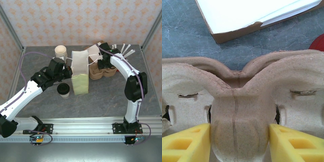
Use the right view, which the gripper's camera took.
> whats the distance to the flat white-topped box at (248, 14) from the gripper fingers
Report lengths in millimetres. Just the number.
136
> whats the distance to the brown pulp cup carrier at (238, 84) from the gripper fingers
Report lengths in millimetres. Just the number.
36
